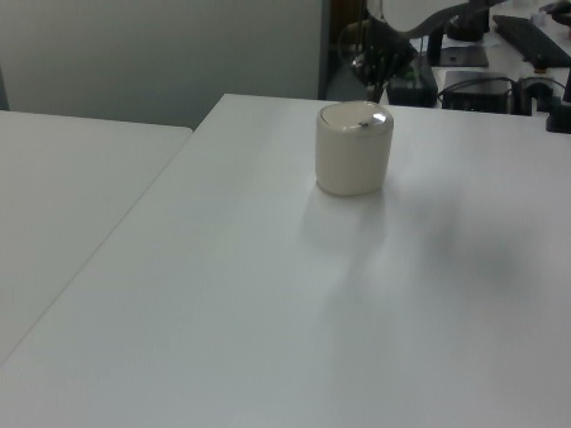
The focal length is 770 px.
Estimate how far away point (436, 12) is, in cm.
105.4
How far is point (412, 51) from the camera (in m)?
1.338
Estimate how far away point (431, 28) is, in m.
1.081
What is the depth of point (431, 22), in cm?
107.1
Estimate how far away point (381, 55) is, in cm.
131.3
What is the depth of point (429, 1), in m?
1.050
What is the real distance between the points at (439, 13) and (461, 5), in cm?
3.3
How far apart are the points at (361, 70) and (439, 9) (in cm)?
27.8
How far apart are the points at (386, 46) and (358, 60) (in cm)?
5.9
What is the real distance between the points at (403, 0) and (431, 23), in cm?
5.0
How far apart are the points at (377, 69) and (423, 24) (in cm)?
25.0
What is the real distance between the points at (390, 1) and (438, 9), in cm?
7.1
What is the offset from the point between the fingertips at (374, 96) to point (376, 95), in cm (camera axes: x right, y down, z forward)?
0.0, 0.2, -1.8
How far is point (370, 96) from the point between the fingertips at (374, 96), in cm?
1.9
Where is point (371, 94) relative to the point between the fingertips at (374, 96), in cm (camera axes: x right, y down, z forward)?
-0.9, 0.1, -1.9
